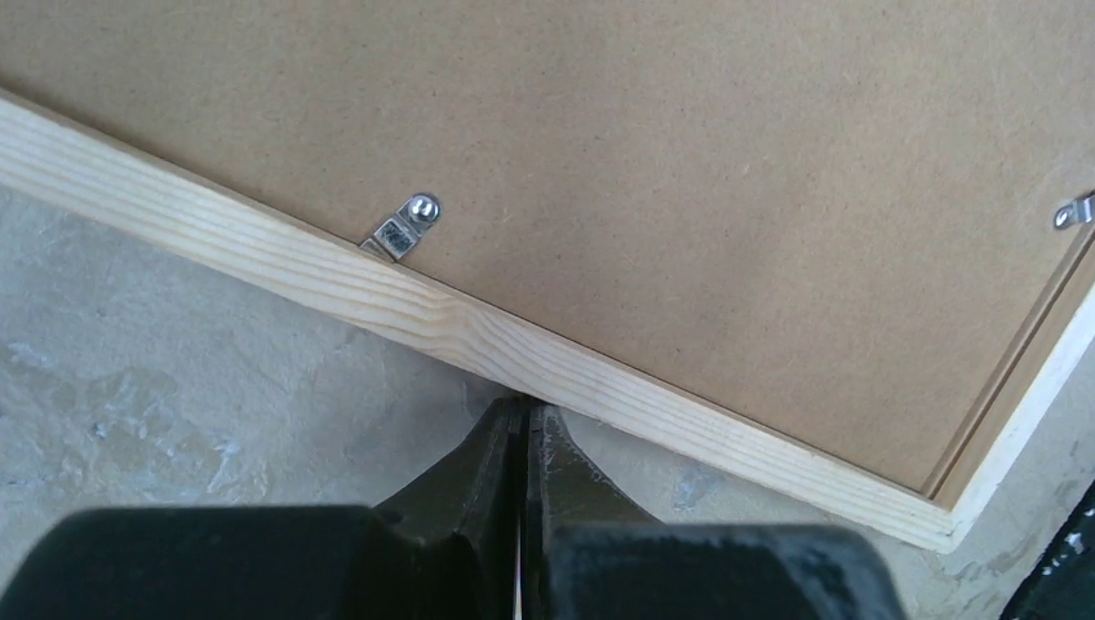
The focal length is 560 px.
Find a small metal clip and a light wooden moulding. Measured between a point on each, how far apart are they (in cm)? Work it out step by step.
Small metal clip: at (404, 226), depth ≈ 13.0 cm
Light wooden moulding: at (70, 167), depth ≈ 10.8 cm
Offset in the image plane ≈ 6.0 cm
Depth offset = 13.0 - 10.8 = 2.2 cm
Total distance = √(offset in the image plane² + depth offset²) = √(6.0² + 2.2²) = 6.4 cm
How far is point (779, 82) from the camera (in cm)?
14.4
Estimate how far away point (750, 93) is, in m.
0.142
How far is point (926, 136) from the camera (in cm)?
16.0
